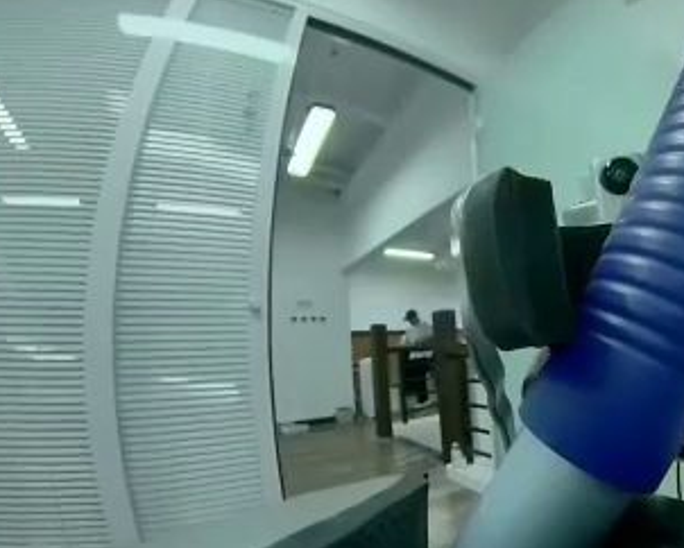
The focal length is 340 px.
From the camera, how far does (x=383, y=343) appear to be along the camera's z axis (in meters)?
4.143

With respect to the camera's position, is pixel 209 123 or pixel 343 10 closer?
pixel 209 123

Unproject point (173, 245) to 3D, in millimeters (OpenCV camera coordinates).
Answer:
(-523, -90, 1116)

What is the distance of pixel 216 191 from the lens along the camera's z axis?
3.888 feet

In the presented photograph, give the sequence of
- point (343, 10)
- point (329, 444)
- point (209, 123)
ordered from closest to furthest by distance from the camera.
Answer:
point (209, 123) < point (343, 10) < point (329, 444)

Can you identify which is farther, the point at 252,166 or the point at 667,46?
the point at 252,166

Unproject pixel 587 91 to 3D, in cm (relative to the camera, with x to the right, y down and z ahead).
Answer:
(78.9, -68.6, 92.1)

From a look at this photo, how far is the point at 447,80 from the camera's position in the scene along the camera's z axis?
5.422ft

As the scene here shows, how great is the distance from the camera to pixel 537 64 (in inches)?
46.74

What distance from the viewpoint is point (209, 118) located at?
122.0cm

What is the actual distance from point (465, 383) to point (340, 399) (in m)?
3.132

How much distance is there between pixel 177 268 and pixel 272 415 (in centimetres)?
53.0

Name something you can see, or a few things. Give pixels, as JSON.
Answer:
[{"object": "ribbed blue grip", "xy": [682, 250]}]

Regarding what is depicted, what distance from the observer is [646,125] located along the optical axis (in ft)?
2.280

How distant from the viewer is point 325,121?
3.203 m

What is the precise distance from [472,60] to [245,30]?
1125mm

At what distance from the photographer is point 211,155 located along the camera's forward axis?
1203 millimetres

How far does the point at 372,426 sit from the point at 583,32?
4538mm
